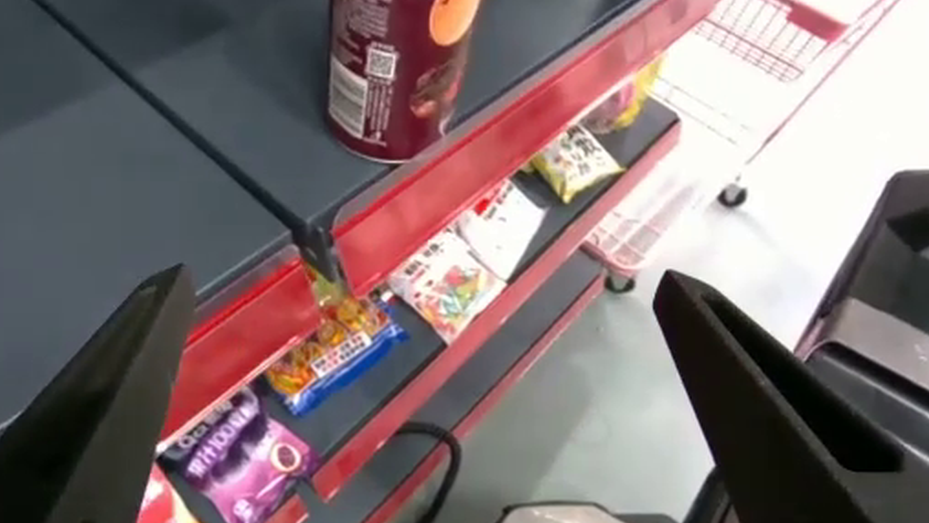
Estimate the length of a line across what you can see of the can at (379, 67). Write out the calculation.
Physical size ≈ 6.1 cm
Edges: (329, 66), (462, 70)
Size in pixels = sqrt((462 - 329)^2 + (70 - 66)^2) = 133 px
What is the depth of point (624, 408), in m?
1.325
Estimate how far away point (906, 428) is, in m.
0.402
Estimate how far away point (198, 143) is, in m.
0.303
